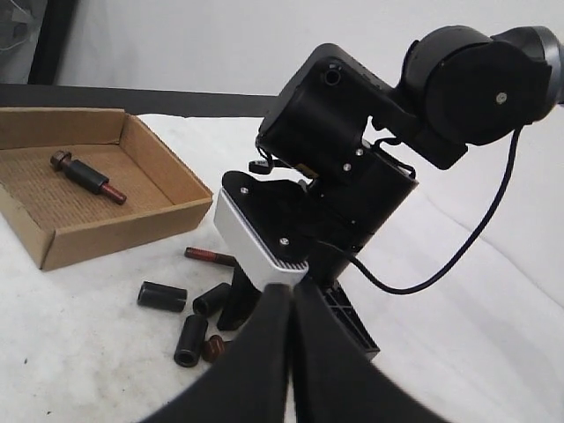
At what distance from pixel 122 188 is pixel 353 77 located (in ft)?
0.898

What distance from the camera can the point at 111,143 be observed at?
18.89 inches

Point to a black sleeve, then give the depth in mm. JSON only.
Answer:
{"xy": [85, 176], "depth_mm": 398}

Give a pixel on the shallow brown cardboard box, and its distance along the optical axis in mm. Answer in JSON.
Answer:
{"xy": [133, 216], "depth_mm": 347}

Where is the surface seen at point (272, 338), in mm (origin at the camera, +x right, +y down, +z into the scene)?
(-2, 29, 86)

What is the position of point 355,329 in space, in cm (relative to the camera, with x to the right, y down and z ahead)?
(4.8, 8.9, 28.6)

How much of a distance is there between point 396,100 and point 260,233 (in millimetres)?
119

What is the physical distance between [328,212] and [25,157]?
29.4cm

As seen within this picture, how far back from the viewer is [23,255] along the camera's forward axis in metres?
0.320

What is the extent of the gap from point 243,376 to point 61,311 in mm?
274

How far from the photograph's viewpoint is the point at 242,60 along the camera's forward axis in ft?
3.305

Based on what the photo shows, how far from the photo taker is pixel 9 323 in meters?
0.276

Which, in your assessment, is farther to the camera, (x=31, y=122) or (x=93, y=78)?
(x=93, y=78)

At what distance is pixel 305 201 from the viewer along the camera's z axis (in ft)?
0.932

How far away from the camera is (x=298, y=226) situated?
268 millimetres

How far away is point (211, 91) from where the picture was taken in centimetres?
108.7

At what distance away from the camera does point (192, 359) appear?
304mm

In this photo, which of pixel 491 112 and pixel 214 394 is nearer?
pixel 214 394

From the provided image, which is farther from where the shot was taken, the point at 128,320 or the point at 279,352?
the point at 128,320
